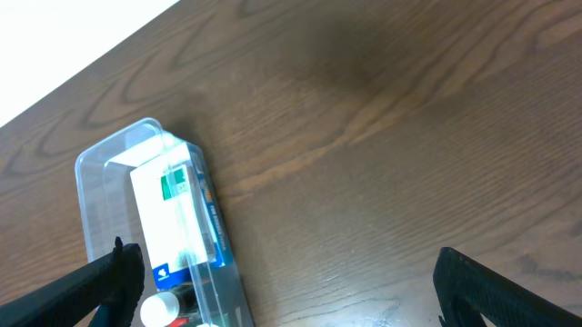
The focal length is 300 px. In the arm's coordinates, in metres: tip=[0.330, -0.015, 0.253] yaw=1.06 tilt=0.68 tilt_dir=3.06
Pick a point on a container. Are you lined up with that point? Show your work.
Container: at (142, 144)
Going straight down, the gripper lands at: (361, 231)
Error right in the image ≈ -0.260 m
Error up in the image ≈ 0.104 m
Image right, in the arm's axes = (cos(yaw), sin(yaw)) = (cos(1.06), sin(1.06)) = (0.489, 0.872)
Image up, in the arm's axes = (-sin(yaw), cos(yaw)) = (-0.872, 0.489)
Move = error right · image right + error up · image up = -0.260 · (0.489, 0.872) + 0.104 · (-0.872, 0.489) = (-0.218, -0.176) m
New position = tip + move = (0.330, -0.015) + (-0.218, -0.176) = (0.112, -0.191) m
Distance to move = √((-0.218)² + (-0.176)²) = 0.280 m
Lined up (within 0.02 m)? 0.280 ≥ 0.02, so no
